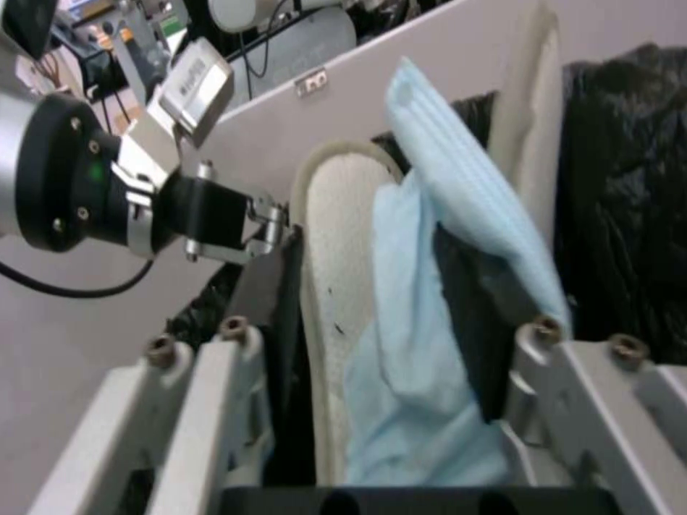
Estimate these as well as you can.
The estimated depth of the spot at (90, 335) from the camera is five hundred four millimetres.
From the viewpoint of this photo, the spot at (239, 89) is eight hundred seventy-two millimetres away.
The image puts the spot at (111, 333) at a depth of five hundred eleven millimetres.
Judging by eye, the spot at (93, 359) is five hundred seventeen millimetres from the camera.
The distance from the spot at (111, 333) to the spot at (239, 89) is five hundred forty-two millimetres.
